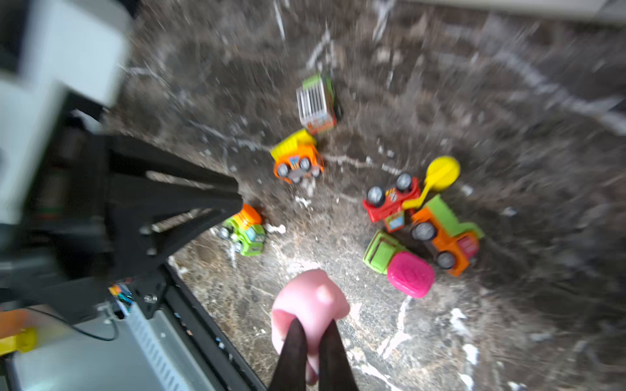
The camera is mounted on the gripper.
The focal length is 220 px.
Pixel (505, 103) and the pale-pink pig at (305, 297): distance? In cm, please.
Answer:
approx. 19.7 cm
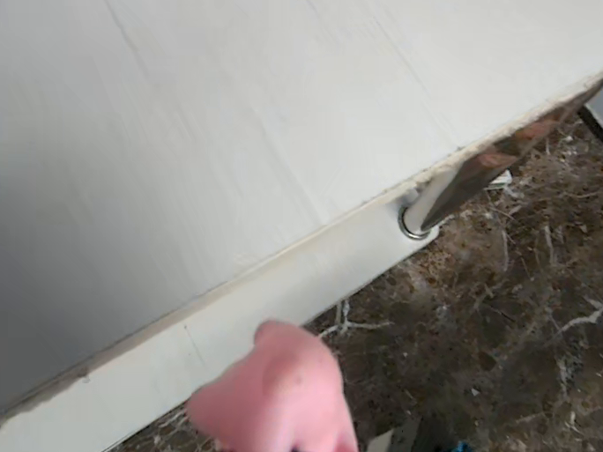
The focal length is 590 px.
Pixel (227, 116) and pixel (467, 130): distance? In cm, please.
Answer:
approx. 8.5 cm
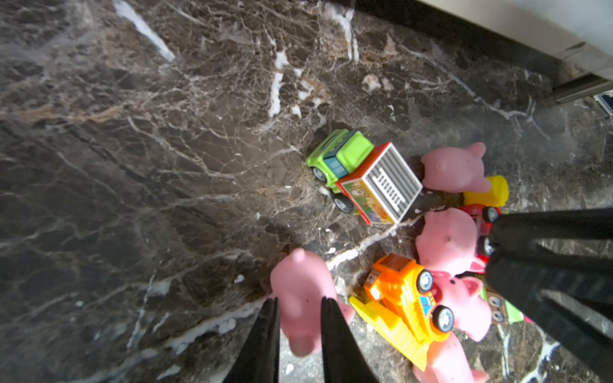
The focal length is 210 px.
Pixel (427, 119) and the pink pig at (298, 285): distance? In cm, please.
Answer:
approx. 15.7 cm
